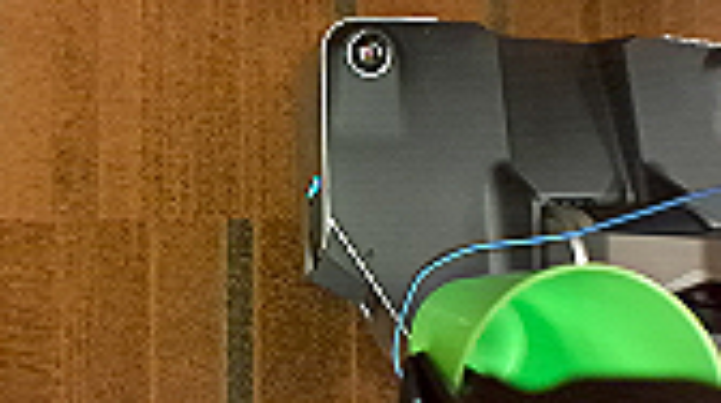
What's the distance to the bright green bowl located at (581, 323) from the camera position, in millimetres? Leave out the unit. 162
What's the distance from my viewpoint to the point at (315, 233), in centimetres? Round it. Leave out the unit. 44
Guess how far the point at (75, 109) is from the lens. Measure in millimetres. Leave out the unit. 641
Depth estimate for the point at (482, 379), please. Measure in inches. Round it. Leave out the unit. 4
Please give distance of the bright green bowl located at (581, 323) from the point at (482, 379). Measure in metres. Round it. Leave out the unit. 0.08
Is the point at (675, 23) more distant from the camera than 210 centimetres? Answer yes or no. No
